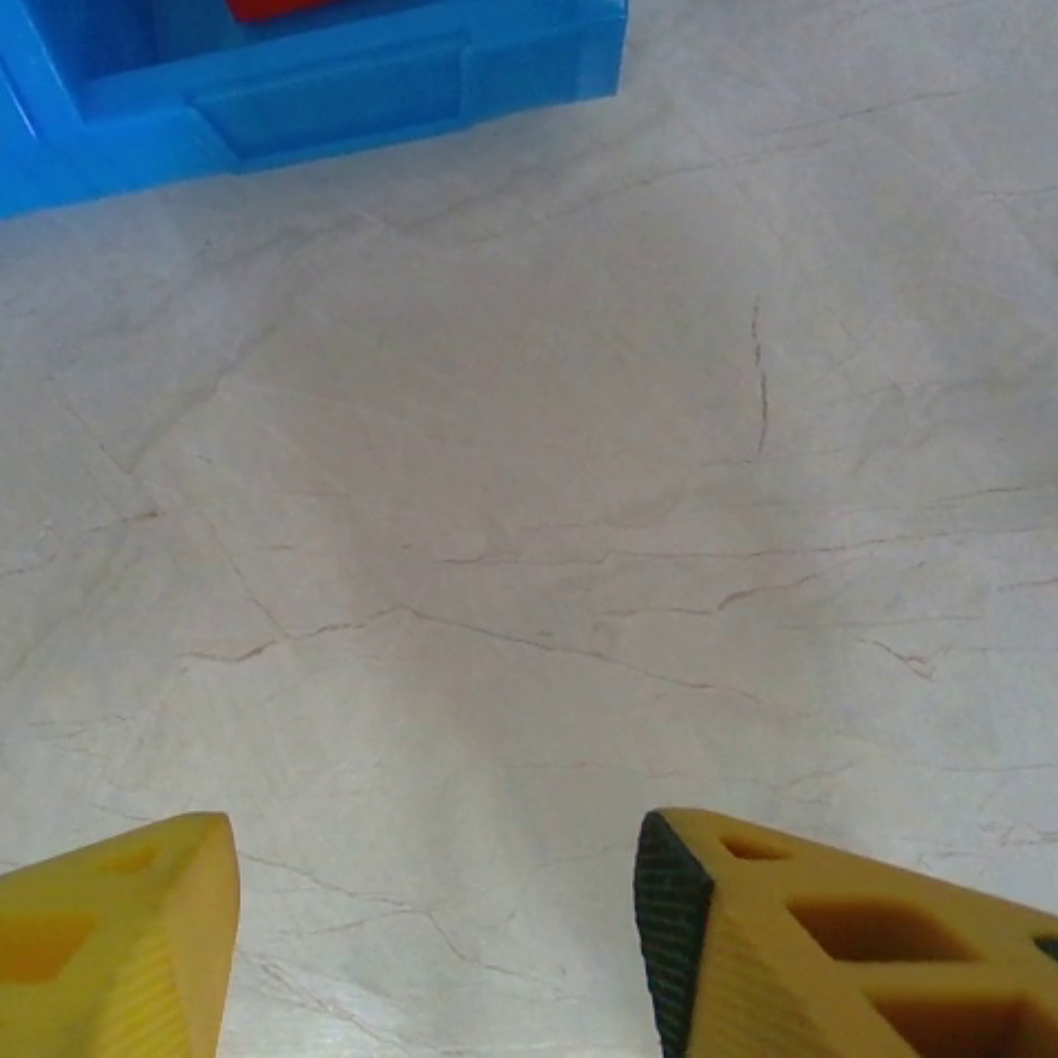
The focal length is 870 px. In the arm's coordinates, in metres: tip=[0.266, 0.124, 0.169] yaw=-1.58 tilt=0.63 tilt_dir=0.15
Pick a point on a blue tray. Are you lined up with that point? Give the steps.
Blue tray: at (65, 100)
Going straight down, the gripper lands at: (498, 741)
Offset right in the picture ~ -0.101 m
Offset up in the picture ~ 0.161 m
Picture right, in the arm's axes = (cos(yaw), sin(yaw)) = (cos(-1.58), sin(-1.58)) = (-0.009, -1.000)
Picture up, in the arm's axes = (-sin(yaw), cos(yaw)) = (1.000, -0.009)
Move = offset right * picture right + offset up * picture up = -0.101 * (-0.009, -1.000) + 0.161 * (1.000, -0.009) = (0.162, 0.100) m
Goal = tip + move = (0.266, 0.124) + (0.162, 0.100) = (0.428, 0.224) m
Length of the move = sqrt(0.162**2 + 0.100**2) = 0.190 m
Lined up (within 0.02 m)? 0.190 >= 0.02, so no
